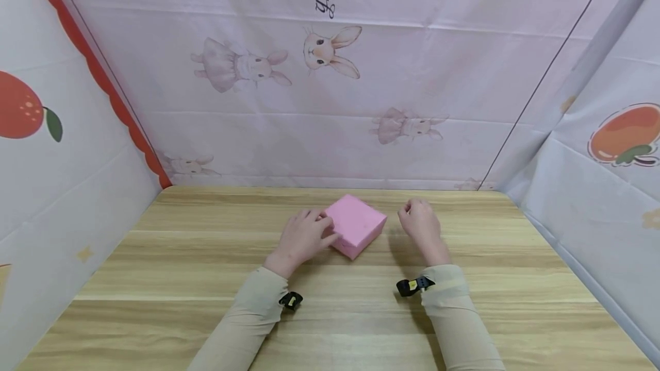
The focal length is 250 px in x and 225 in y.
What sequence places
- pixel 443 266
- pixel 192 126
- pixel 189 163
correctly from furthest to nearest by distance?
pixel 189 163 > pixel 192 126 > pixel 443 266

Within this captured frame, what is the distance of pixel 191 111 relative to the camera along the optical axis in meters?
0.560

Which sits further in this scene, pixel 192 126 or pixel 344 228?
pixel 192 126

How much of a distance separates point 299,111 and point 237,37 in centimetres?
19.2

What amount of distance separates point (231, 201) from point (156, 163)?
9.12 inches

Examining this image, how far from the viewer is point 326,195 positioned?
2.376ft

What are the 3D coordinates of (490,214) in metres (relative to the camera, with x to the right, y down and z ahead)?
(0.429, 0.086, 0.681)

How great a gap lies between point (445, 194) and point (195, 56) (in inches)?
28.45

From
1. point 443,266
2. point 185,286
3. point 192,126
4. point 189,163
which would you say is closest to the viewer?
point 443,266

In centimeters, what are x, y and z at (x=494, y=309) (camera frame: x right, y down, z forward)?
(30.2, 26.0, 46.8)

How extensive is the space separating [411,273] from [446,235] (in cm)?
16.0

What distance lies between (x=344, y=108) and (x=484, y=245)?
488mm

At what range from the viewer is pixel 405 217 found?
1.675 feet

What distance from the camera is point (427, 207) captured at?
1.634 feet

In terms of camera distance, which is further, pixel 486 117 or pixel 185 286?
pixel 486 117

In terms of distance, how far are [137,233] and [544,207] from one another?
990 millimetres

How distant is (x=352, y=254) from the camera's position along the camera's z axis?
534 mm

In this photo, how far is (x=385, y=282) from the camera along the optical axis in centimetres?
49.6

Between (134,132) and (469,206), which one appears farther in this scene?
(469,206)

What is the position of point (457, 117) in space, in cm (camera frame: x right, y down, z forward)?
(30.5, -18.7, 61.1)

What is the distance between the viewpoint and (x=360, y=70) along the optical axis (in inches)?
20.66

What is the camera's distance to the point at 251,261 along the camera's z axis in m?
0.529

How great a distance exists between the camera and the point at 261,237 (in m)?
0.581
